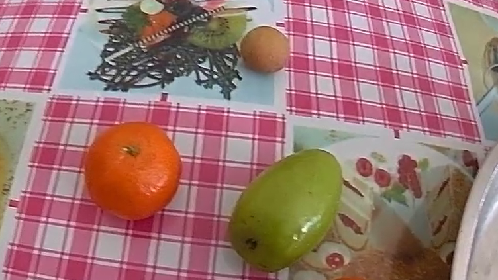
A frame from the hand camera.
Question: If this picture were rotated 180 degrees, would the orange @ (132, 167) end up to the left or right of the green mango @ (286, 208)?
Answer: right

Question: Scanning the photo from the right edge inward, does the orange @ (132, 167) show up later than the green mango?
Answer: yes

